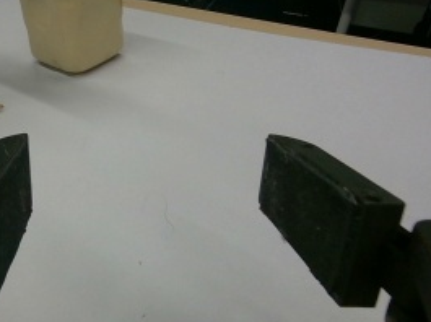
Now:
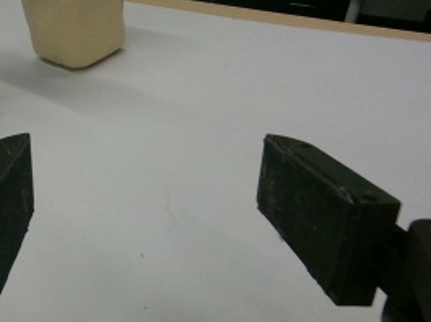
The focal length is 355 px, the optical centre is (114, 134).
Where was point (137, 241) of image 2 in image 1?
[134, 247]
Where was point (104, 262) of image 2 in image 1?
[102, 268]
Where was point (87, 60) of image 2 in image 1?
[85, 65]
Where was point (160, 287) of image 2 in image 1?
[157, 293]
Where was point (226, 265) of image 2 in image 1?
[223, 273]
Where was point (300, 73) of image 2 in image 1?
[295, 83]
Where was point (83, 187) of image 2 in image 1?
[81, 192]
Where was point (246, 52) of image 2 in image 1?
[242, 61]
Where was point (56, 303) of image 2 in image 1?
[53, 309]
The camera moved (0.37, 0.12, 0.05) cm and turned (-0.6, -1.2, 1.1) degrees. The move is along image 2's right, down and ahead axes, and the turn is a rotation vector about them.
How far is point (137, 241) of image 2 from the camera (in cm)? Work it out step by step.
Match in image 1: (134, 247)
Lens distortion: small
With the camera's turn undone = (134, 247) rotated by (0.6, 1.2, -1.1) degrees = (144, 243)
Disparity in x = 144 − 137 = 7 px, too small to triangulate
Depth by eye ≈ 18.4 cm
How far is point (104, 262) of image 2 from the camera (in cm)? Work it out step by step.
Match in image 1: (102, 268)
Lens distortion: small
With the camera's turn undone = (102, 268) rotated by (0.6, 1.2, -1.1) degrees = (112, 264)
Disparity in x = 112 − 104 = 8 px, too small to triangulate
Depth by eye ≈ 17.6 cm
